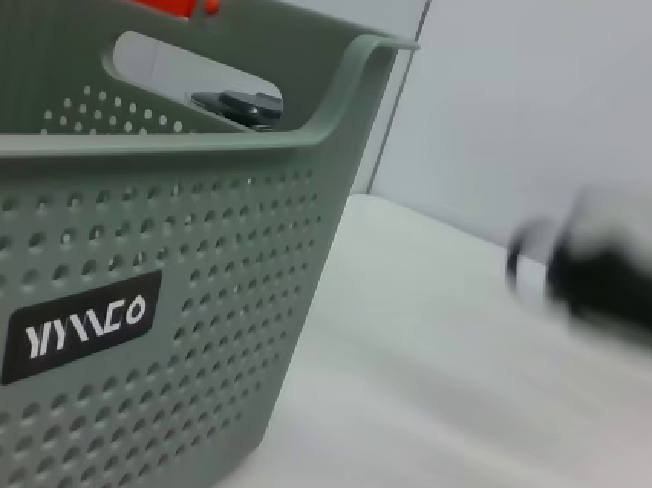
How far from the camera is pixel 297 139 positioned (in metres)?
0.307

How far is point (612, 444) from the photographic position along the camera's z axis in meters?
0.561

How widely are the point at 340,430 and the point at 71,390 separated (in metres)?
0.230

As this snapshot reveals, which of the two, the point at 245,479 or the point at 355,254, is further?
the point at 355,254

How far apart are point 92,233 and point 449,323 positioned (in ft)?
1.503

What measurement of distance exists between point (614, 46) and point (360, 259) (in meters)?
0.320

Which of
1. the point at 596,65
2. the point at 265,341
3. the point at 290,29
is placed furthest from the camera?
the point at 596,65

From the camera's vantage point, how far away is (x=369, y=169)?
3.211 feet

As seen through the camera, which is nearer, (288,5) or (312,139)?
(312,139)

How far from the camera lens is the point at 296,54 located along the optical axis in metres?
0.422

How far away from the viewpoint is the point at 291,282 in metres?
0.366

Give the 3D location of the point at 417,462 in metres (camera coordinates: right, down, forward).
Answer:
(0.044, 0.107, 0.467)

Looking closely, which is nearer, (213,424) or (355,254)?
(213,424)

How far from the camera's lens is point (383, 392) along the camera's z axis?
531 millimetres

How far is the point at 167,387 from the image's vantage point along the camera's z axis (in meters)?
0.308

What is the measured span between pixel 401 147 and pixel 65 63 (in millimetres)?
534

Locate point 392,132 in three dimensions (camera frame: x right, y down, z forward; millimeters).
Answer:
(69, -116, 972)

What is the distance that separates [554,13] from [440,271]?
0.921 ft

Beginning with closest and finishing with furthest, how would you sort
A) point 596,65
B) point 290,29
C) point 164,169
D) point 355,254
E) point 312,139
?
point 164,169
point 312,139
point 290,29
point 355,254
point 596,65

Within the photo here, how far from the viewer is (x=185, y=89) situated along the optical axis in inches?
26.54

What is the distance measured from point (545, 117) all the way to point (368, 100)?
585 millimetres

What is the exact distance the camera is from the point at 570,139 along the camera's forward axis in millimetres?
899

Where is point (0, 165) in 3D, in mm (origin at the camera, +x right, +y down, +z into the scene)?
(-73, -18, 206)
